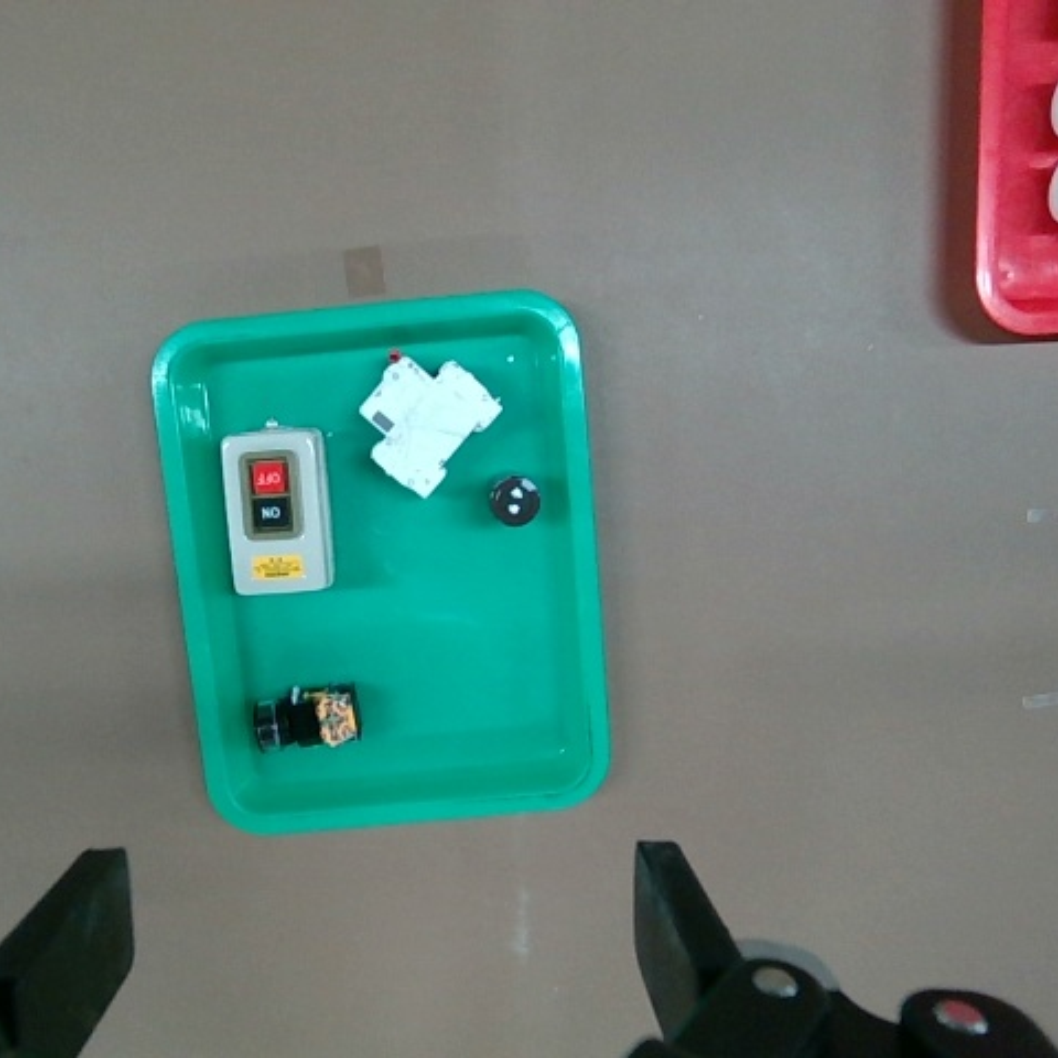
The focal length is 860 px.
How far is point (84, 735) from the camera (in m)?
0.583
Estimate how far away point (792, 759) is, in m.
0.584
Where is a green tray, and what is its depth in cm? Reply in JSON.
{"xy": [192, 554], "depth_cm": 53.1}
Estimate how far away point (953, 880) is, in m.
0.596
